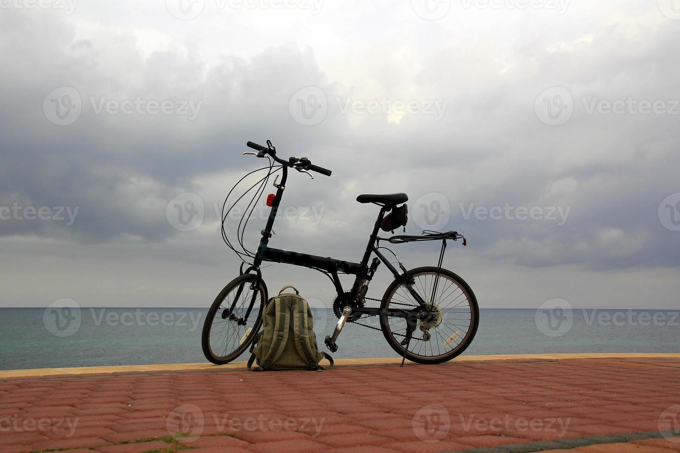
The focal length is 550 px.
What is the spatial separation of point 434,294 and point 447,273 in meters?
0.23

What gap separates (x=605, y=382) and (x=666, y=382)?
45cm

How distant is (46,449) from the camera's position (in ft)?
6.57

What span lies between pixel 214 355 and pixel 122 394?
1497 millimetres

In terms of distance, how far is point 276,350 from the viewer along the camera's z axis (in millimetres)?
4297

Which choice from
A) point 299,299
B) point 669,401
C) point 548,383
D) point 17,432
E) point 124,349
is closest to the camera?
point 17,432

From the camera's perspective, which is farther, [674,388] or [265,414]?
[674,388]

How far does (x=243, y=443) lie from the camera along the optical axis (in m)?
2.03

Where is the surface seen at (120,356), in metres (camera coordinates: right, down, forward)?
(-13.40, 7.95, 33.59)

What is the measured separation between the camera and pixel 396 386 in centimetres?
356

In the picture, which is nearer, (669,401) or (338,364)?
(669,401)

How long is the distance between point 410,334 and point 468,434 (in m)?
2.75

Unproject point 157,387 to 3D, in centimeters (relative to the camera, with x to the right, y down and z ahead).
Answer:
(-114, 100, 343)

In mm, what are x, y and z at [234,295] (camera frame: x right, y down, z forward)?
(-912, 597, 4750)

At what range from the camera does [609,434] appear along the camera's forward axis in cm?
220

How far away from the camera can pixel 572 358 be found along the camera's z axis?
566 centimetres

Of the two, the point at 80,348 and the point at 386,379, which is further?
the point at 80,348

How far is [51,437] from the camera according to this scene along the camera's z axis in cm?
218

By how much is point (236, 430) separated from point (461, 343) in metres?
3.19

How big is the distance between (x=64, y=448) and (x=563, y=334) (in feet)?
250

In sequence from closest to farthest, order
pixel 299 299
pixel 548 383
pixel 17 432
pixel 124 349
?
pixel 17 432
pixel 548 383
pixel 299 299
pixel 124 349

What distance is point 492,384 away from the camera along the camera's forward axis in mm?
3658

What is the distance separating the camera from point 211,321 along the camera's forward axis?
14.9ft
